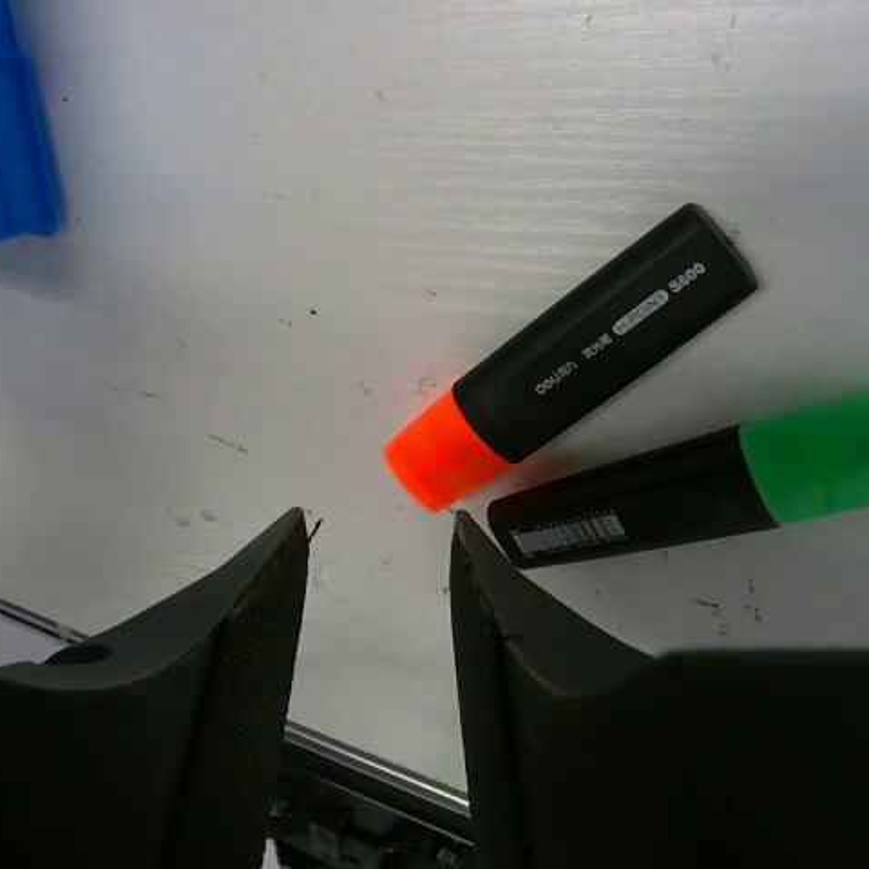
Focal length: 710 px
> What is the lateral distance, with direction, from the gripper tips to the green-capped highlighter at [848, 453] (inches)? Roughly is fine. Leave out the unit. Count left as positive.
-4
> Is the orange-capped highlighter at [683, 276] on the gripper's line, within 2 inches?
nope
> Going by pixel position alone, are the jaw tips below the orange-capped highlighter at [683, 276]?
yep
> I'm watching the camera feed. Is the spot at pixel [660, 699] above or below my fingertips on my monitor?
below
